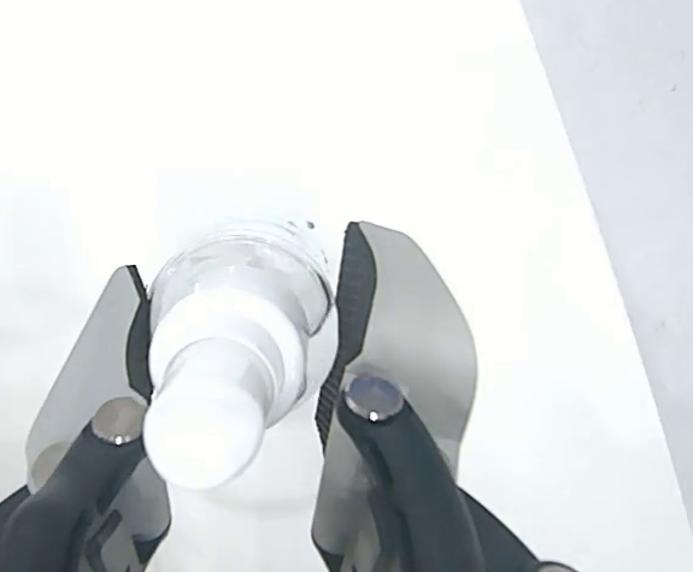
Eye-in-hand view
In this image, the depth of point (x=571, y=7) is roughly 81.1 cm.
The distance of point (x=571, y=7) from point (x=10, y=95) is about 78.7 cm.
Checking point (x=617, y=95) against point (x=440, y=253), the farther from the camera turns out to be point (x=617, y=95).
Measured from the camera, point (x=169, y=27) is 24.6 cm away.
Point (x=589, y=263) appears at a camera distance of 24.5 cm.
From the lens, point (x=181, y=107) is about 24.7 cm away.
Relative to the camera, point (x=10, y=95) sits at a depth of 24.9 cm.
